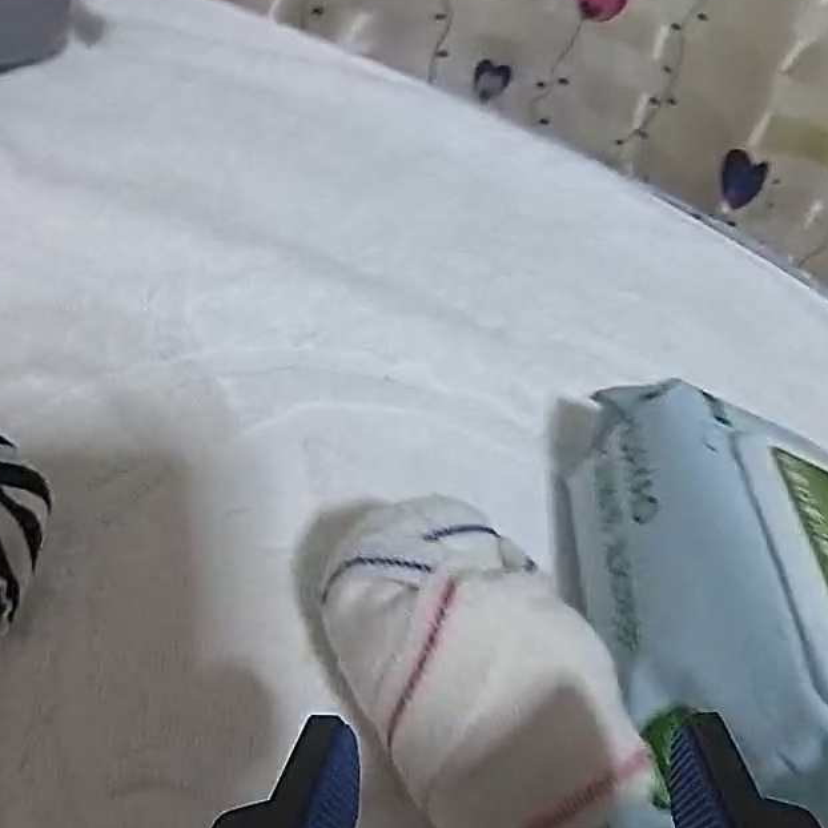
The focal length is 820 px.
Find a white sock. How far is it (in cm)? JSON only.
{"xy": [485, 684], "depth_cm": 14.6}
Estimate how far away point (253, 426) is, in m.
0.21
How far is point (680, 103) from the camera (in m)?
0.59
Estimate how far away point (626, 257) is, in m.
0.37
